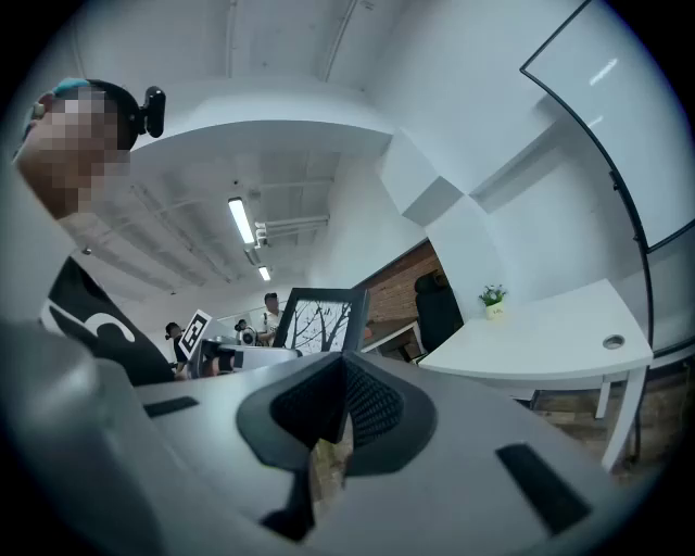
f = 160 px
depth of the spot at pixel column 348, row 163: 201 centimetres
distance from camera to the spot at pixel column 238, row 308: 518 centimetres
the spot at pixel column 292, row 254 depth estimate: 472 centimetres
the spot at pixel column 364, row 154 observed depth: 112 centimetres
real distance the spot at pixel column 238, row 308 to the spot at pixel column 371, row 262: 540 centimetres
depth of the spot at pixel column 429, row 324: 131 centimetres
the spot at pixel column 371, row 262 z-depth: 208 centimetres
